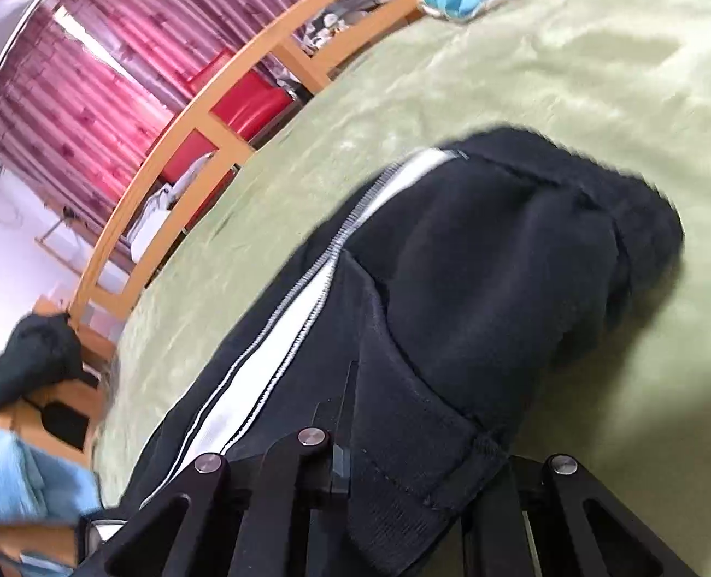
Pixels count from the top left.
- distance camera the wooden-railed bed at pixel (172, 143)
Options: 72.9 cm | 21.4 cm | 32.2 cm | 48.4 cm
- 72.9 cm
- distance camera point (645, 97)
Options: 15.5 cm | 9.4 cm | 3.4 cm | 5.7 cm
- 15.5 cm
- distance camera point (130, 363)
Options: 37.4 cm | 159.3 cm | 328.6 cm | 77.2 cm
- 77.2 cm
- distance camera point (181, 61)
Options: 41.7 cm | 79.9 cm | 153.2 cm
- 153.2 cm
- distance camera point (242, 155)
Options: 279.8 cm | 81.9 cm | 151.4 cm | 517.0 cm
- 81.9 cm
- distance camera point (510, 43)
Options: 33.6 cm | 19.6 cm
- 33.6 cm
